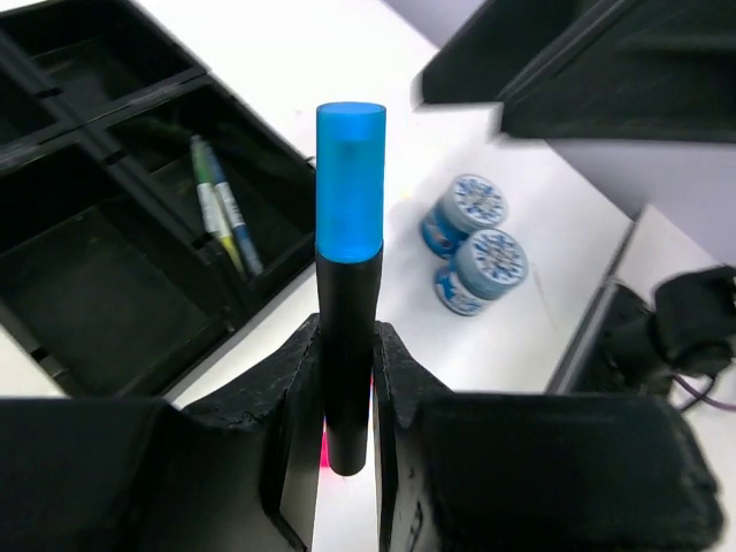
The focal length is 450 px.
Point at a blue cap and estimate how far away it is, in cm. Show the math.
Pixel: (351, 127)
Edges: (351, 102), (351, 262)
Size in the image = 262 - 102 = 160 px
True size ≈ 3.6 cm
Distance from the camera = focal length × true size / size in the image = 450 × 3.6 / 160 = 10.1 cm
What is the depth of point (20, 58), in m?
0.331
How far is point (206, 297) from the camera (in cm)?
34.3
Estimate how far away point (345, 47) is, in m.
0.600
